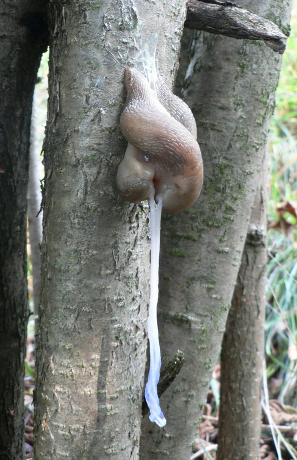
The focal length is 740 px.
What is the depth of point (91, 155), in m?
0.342
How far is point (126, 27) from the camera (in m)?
0.340
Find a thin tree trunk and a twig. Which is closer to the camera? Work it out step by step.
Thin tree trunk: pixel (244, 344), depth ≈ 53.3 cm
Twig: pixel (167, 375), depth ≈ 37.2 cm
Depths: 37.2 < 53.3
Closer to the camera: twig
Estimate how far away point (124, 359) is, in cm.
35.9
